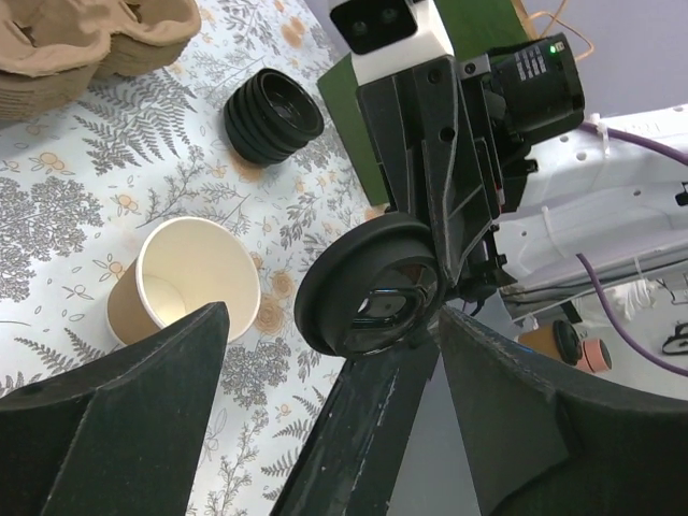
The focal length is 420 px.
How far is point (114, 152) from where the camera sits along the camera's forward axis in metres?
0.358

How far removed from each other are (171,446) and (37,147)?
311 millimetres

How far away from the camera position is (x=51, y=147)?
0.321 meters

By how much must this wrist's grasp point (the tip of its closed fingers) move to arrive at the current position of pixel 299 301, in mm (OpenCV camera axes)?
(-16, 1, 48)

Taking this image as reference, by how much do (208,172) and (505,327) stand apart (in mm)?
671

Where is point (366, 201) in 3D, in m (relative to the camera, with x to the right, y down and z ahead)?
(0.045, -0.089, 0.622)

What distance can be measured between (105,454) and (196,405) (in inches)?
1.79

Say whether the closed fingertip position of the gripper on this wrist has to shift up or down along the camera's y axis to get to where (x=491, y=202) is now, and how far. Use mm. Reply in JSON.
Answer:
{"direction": "up", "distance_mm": 54}

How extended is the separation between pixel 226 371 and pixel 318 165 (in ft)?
1.021

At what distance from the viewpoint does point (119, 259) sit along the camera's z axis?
33.1 centimetres

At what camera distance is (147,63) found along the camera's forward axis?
342 mm

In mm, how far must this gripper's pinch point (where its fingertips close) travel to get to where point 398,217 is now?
70

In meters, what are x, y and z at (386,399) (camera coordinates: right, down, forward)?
(0.061, 0.164, 0.504)

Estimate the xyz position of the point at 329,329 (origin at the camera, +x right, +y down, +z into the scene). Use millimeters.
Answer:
(-3, 31, 197)

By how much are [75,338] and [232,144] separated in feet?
0.838

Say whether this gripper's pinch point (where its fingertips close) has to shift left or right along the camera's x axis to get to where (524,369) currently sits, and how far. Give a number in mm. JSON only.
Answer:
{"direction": "right", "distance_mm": 41}

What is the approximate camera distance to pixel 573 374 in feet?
0.278

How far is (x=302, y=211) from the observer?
0.512 metres

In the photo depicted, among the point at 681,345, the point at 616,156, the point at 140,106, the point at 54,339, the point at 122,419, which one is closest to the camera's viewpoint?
the point at 122,419

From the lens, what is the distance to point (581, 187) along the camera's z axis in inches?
15.13

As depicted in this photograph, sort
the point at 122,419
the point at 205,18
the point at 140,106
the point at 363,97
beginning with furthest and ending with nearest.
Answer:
1. the point at 205,18
2. the point at 140,106
3. the point at 363,97
4. the point at 122,419

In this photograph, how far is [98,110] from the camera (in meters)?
0.361

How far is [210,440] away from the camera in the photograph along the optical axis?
0.333m

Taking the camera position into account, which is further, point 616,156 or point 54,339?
point 616,156

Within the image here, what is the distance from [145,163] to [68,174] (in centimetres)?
6.7

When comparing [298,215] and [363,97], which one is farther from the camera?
[298,215]

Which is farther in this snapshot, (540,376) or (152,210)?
(152,210)
